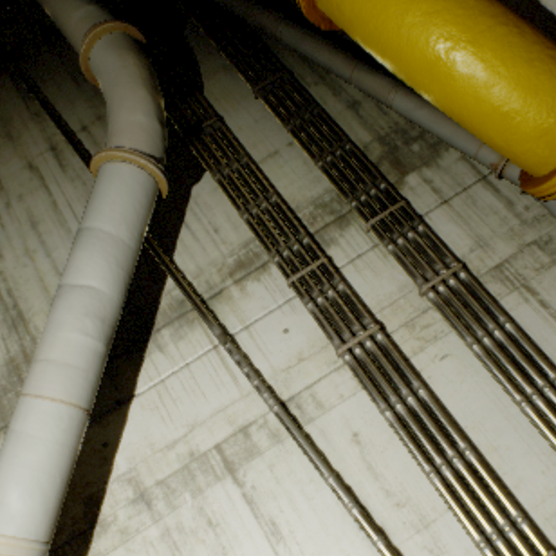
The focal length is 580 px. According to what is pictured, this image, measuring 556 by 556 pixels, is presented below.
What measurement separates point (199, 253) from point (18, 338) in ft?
6.50

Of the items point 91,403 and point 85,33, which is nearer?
point 91,403

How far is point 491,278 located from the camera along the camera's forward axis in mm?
5094

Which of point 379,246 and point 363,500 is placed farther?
point 379,246

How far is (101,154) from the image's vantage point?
479 cm

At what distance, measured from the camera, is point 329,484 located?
14.3 feet

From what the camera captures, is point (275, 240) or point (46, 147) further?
point (46, 147)

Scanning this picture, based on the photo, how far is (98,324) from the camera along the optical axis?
168 inches

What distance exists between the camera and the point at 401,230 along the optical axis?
5.37 metres

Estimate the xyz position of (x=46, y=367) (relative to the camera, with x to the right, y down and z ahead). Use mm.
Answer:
(-1619, 644, 4022)

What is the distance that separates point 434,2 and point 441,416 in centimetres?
291

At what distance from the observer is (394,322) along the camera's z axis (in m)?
5.07

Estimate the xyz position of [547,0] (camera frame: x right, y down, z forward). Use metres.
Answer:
(2.03, -2.04, 4.61)

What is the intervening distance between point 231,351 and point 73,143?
3240 millimetres

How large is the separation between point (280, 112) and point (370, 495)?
3985 mm

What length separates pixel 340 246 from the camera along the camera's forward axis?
5557 mm

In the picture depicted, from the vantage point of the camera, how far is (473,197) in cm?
553

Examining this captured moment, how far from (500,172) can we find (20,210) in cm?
499

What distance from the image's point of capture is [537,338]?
4.75 metres

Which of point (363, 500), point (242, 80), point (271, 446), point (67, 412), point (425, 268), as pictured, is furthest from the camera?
point (242, 80)

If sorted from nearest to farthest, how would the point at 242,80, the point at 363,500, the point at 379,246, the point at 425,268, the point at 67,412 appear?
the point at 67,412 → the point at 363,500 → the point at 425,268 → the point at 379,246 → the point at 242,80

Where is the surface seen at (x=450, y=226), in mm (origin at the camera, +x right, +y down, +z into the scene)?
(1603, -444, 5432)

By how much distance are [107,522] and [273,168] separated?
12.3 ft
